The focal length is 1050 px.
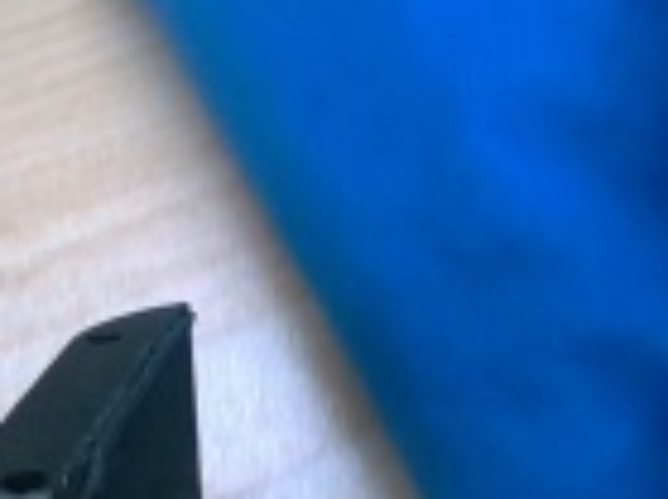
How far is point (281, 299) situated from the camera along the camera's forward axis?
129mm

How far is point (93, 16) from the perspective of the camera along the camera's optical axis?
0.15m

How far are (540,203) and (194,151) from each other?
0.204ft

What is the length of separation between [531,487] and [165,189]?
7.0 cm

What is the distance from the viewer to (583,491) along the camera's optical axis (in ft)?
0.28

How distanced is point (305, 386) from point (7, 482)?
5.6cm

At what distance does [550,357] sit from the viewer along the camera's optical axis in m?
0.09

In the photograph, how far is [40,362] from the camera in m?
0.12

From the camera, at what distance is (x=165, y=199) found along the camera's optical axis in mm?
137

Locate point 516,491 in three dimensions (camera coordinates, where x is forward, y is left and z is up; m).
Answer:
(0.088, -0.016, -0.021)

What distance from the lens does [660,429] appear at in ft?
0.28

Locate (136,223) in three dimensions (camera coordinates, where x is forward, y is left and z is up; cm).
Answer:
(13.5, 2.5, 0.3)

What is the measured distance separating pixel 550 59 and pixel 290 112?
2.5cm

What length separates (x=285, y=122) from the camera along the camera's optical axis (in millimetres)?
104

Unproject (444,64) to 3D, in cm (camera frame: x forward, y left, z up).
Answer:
(9.9, -1.0, 1.7)

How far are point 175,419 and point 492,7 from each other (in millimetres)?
48

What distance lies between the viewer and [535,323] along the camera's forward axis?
9.0 cm

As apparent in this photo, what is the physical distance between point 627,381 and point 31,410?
1.92 inches
